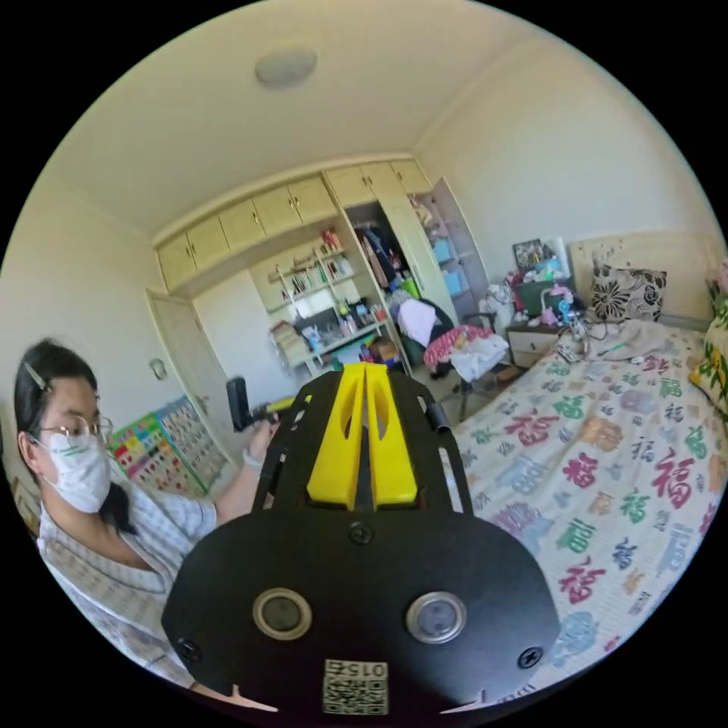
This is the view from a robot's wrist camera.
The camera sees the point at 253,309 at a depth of 2.22 m.
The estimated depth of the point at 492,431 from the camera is 0.72 m.
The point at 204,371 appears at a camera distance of 1.84 m.
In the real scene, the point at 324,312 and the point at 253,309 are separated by 0.84 m, point to point.
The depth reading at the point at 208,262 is 1.56 m.
